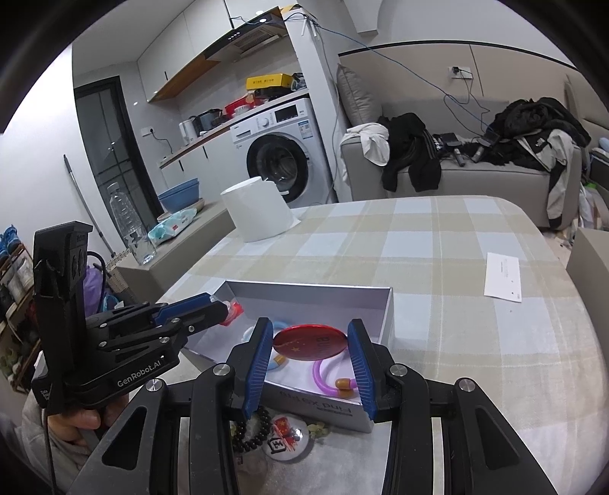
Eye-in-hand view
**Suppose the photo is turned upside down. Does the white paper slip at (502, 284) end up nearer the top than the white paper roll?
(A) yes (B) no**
A

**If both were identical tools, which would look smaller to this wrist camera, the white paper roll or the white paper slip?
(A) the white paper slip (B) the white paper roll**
B

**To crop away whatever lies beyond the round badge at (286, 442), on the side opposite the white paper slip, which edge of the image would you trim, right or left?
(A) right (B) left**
B

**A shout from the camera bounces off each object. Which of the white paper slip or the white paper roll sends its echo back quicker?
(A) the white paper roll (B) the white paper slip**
B

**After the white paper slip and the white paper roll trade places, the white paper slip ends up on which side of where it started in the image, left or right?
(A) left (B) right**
A

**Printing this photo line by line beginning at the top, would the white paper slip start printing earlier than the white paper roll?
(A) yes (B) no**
B

